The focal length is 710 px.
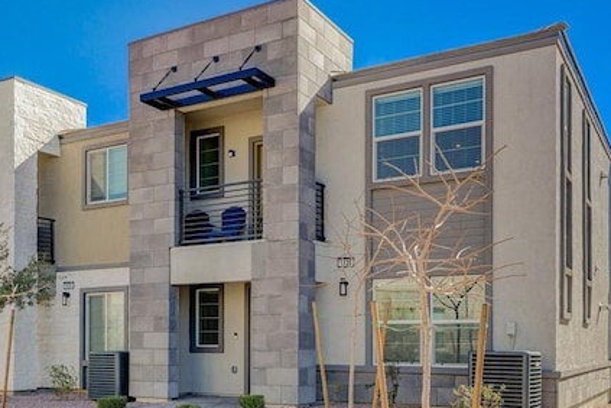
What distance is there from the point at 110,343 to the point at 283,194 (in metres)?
6.27

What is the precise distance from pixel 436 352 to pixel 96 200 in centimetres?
907

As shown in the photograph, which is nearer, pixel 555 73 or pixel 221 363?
pixel 555 73

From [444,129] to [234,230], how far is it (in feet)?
14.6

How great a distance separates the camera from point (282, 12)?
1355 cm

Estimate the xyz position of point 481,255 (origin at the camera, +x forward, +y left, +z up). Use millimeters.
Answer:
(12515, -3058, -897)

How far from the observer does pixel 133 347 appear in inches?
570

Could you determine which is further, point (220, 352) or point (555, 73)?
point (220, 352)

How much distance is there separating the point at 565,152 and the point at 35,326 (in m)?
12.7

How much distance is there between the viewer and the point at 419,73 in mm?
13159

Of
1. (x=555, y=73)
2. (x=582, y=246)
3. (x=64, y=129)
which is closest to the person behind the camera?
(x=555, y=73)

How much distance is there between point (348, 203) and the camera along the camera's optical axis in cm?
1370

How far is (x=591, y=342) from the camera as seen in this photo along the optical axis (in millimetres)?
15163

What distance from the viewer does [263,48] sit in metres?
13.7

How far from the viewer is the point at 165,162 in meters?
14.6

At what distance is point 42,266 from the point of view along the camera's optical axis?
14790 millimetres

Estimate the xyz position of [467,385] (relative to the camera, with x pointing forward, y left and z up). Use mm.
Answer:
(11685, -2650, -2976)

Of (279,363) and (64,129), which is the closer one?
(279,363)

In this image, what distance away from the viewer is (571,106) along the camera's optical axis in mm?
13463

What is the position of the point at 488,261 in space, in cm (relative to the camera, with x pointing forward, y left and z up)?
(1233, -314, -98)

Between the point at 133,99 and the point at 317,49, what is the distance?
4104mm

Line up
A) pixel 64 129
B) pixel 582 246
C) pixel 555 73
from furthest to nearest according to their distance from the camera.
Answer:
pixel 64 129
pixel 582 246
pixel 555 73

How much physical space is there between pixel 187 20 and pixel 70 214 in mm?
5880
